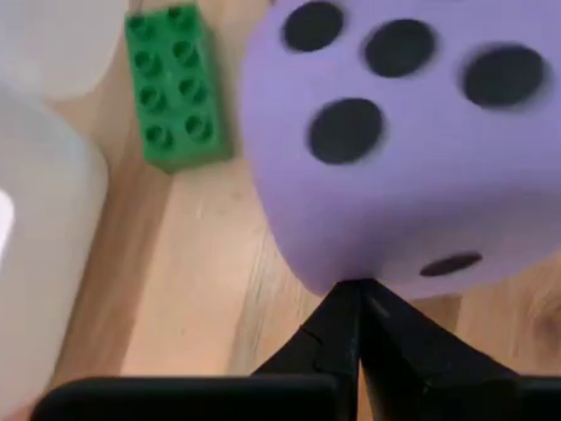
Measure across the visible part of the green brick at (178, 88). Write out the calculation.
Real size ≈ 3.2 cm
Endpoints: (135, 96), (215, 82)
Apparent size = √((215 - 135)² + (96 - 82)²) = 81 px
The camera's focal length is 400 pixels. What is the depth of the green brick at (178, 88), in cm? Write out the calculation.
Depth = focal length × real size / apparent size = 400 × 3.2 / 81 = 15.8 cm
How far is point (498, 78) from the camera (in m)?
0.086
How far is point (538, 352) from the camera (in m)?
0.160
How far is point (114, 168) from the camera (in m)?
0.181
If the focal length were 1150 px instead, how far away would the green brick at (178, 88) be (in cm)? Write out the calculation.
Depth = focal length × real size / apparent size = 1150 × 3.2 / 81 = 45.4 cm
